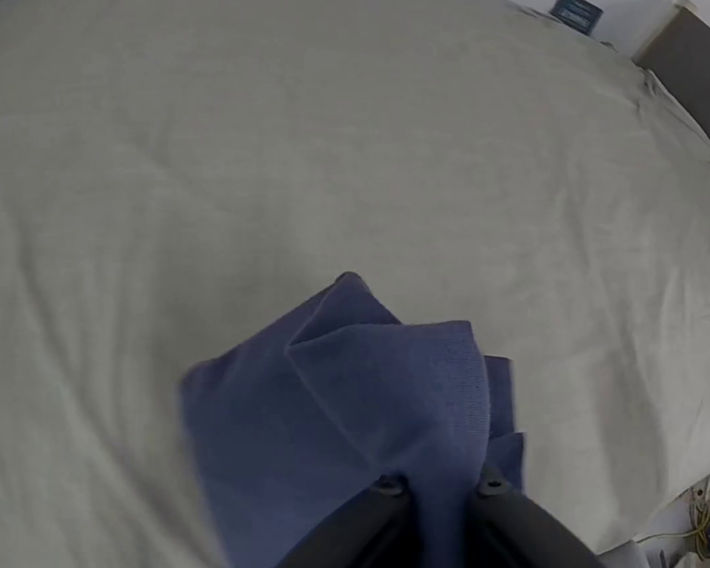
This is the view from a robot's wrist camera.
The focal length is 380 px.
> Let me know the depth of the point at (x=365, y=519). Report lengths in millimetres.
Depth: 76 millimetres.
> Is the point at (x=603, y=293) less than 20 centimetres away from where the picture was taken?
nope
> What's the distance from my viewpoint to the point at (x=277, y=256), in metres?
Around 0.312 metres.
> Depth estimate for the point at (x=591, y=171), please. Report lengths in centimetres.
It's roughly 47.1 centimetres from the lens.
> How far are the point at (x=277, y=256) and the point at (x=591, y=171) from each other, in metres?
My estimate is 0.465 metres.
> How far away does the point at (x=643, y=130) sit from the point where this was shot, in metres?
The point at (x=643, y=130) sits about 0.594 metres away.
